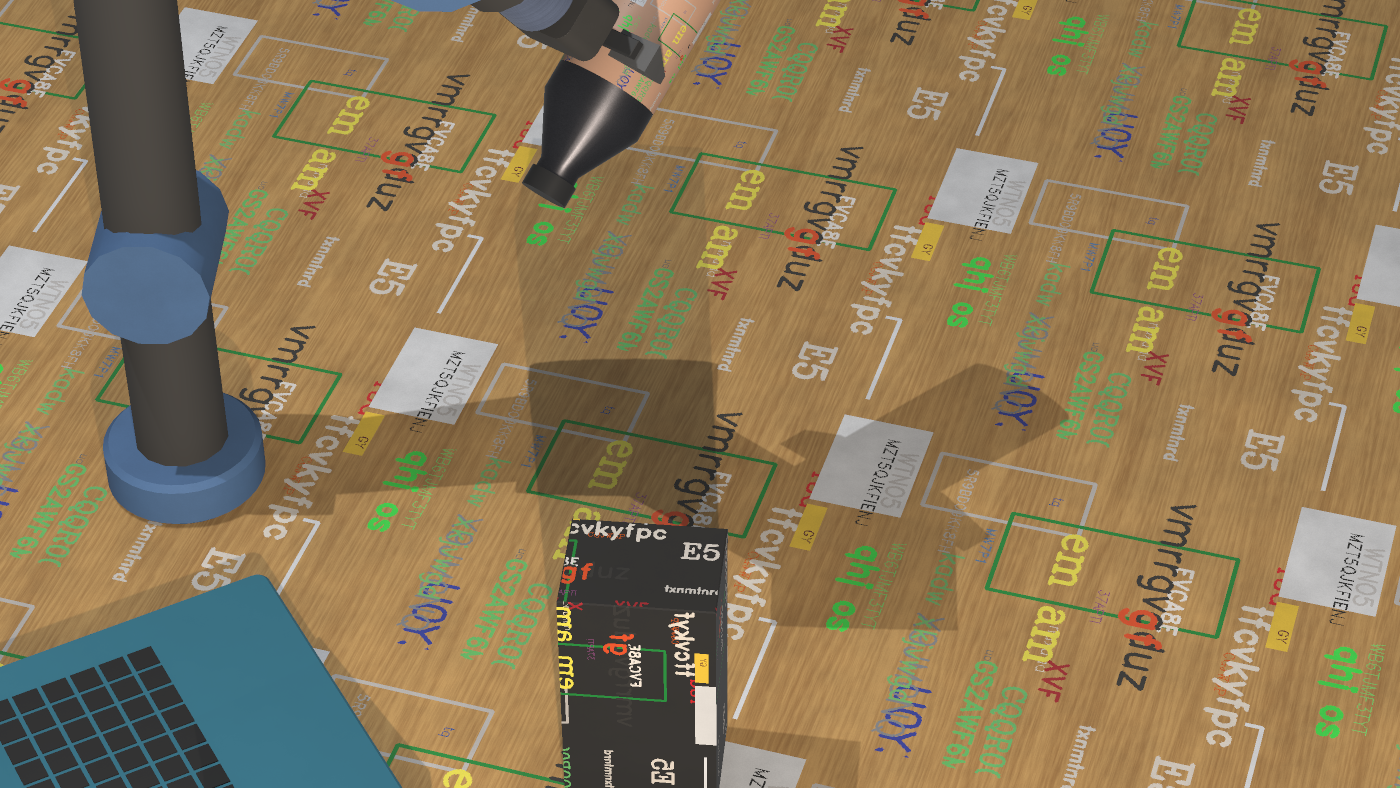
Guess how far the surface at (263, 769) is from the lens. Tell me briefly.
Looks like 2.08m.

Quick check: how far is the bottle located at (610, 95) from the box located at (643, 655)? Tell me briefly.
roughly 0.33m

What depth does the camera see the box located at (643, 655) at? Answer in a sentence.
I'd estimate 1.98m.

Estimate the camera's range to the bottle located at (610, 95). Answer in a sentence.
The depth is 2.02m.

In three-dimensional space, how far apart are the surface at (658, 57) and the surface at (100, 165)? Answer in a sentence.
They're about 0.36m apart.

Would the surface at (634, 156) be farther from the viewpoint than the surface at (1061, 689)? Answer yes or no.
Yes.

